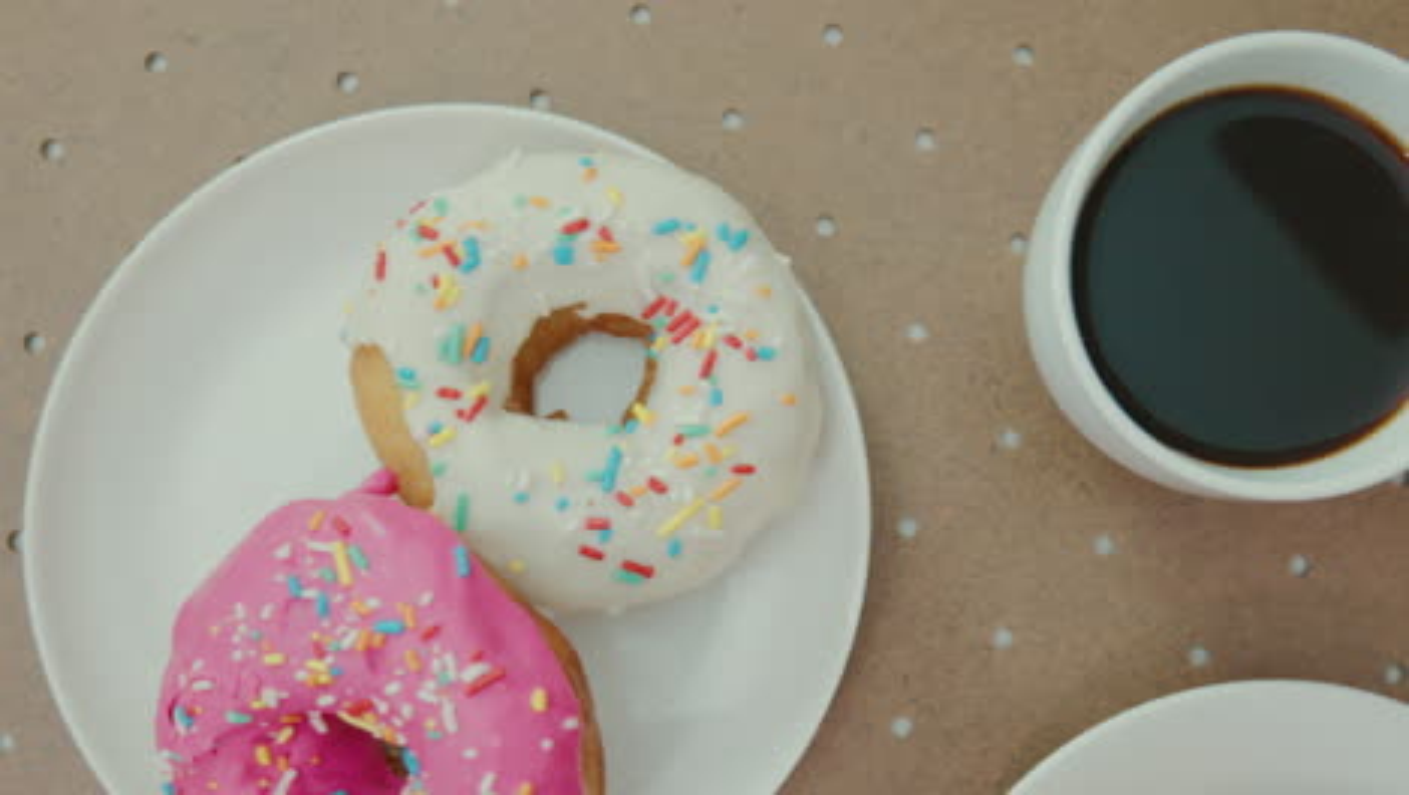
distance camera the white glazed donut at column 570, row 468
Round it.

Approximately 0.39 metres.

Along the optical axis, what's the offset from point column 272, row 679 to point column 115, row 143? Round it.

The gap is 0.07 metres.

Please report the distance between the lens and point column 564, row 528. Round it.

Close to 0.39 metres.

